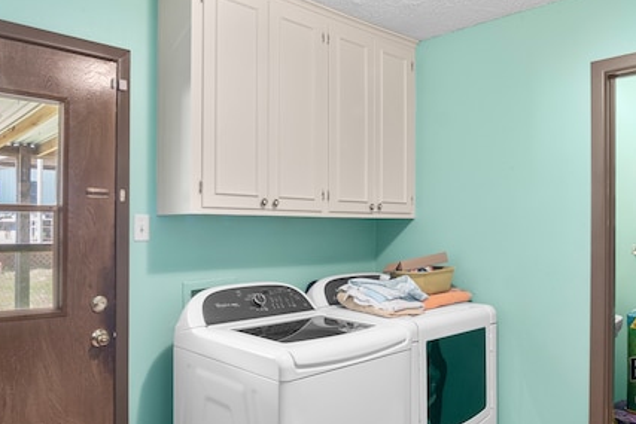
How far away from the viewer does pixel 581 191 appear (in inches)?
93.8

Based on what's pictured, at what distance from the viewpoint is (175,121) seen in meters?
2.15

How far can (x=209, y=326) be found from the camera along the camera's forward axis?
6.79ft

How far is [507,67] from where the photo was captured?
2.65m

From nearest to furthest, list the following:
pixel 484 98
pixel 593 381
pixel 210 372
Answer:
1. pixel 210 372
2. pixel 593 381
3. pixel 484 98

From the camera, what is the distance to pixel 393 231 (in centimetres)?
315

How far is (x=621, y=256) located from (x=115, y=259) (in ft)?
10.0

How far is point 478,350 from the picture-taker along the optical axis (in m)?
2.51

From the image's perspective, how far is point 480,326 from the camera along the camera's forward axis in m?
2.52

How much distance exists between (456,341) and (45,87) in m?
2.00

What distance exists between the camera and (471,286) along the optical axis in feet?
9.07

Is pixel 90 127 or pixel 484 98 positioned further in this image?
pixel 484 98

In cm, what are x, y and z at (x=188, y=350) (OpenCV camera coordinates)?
(-51, 54, 202)

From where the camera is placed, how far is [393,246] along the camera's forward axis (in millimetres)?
3146

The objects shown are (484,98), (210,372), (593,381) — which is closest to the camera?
(210,372)

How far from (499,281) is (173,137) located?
173 cm

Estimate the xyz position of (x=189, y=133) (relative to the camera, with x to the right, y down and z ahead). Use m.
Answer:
(-0.50, -0.31, 2.06)

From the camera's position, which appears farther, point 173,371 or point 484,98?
point 484,98

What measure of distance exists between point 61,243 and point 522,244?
2.07 meters

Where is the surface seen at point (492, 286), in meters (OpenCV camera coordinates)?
(0.89, 0.38, 2.69)

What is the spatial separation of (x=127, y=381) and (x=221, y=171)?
95 centimetres

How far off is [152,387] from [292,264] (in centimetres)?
94
